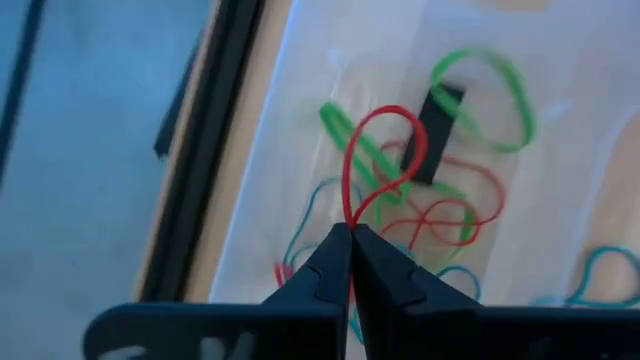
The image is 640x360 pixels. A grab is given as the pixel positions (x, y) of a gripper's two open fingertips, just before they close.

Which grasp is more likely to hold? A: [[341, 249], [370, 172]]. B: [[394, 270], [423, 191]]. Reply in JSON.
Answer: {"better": "A", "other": "misses"}

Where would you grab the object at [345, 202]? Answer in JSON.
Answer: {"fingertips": [[340, 237], [367, 181]]}

